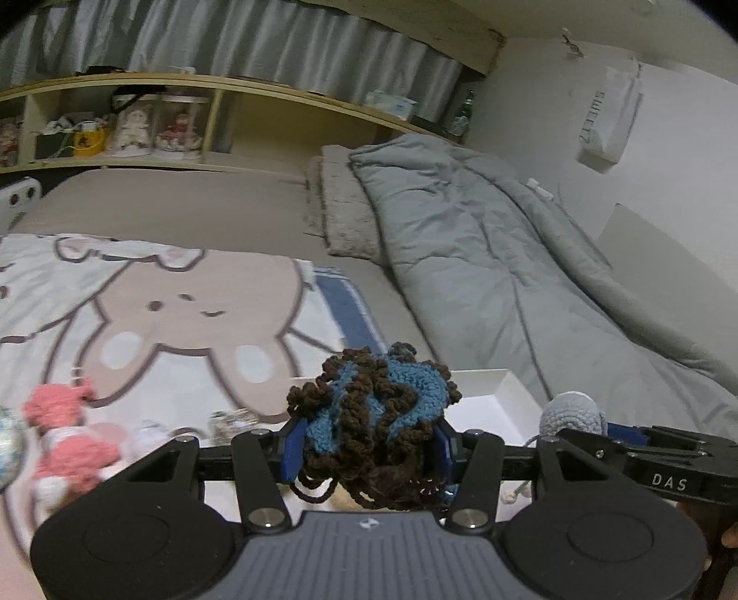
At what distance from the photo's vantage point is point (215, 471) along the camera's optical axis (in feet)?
0.286

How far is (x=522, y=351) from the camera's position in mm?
486

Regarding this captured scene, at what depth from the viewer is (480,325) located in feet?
1.746

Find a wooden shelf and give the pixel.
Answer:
(152,120)

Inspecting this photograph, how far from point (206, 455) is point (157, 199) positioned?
2.694ft

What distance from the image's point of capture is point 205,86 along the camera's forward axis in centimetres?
71.0

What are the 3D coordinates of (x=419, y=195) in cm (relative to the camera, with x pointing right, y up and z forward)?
(11.5, 32.0, 72.2)

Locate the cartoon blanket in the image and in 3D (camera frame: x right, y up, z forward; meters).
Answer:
(184,295), at (-0.267, 0.062, 0.448)

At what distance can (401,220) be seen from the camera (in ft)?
2.269

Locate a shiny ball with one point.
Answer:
(9, 445)

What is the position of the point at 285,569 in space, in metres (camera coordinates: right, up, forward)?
(-0.014, -0.038, 0.046)

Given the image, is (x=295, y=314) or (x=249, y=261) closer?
(x=295, y=314)

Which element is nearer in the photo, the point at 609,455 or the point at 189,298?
the point at 609,455

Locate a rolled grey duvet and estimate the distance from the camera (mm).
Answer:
[507,258], 649 mm

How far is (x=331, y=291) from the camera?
57.8 cm

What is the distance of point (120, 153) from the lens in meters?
0.772

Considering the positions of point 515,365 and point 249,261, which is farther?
point 249,261

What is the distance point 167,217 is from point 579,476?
792 mm

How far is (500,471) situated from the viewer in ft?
0.256

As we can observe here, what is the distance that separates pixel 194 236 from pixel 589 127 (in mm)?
1069

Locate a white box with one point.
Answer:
[505,390]

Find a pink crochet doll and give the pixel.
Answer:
(64, 438)

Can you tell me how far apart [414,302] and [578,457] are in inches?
22.45
